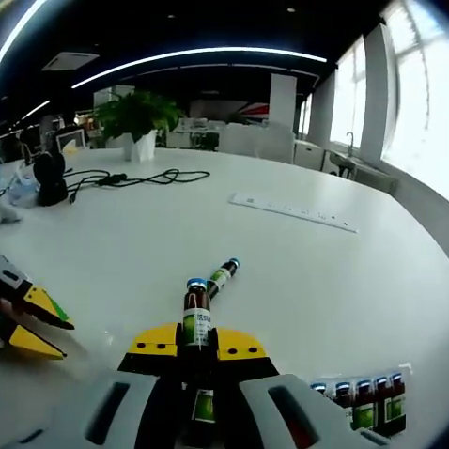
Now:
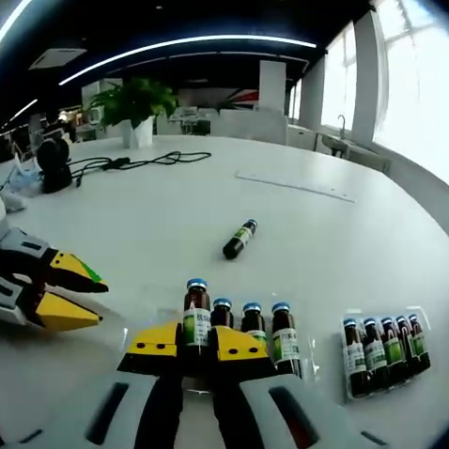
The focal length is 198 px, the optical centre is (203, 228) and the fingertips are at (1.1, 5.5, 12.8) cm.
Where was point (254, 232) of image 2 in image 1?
[235, 273]
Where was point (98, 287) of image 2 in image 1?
[65, 325]
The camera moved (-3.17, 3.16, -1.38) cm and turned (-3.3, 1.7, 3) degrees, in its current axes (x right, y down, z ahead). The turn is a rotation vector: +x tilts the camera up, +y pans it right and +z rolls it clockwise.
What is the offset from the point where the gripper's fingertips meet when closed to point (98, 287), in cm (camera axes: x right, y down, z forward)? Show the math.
In image 1: (65, 325)
Lens distortion: too large to triangulate
Depth by eye ≈ 13.6 cm
Right of the camera ≈ -8.3 cm
Down from the camera ≈ 4.7 cm
From the fingertips = (right, down, depth) - fingertips = (-8.3, 4.7, 13.6) - (1.1, 5.5, 12.8) = (-9.4, -0.8, 0.8) cm
Between the fingers? no
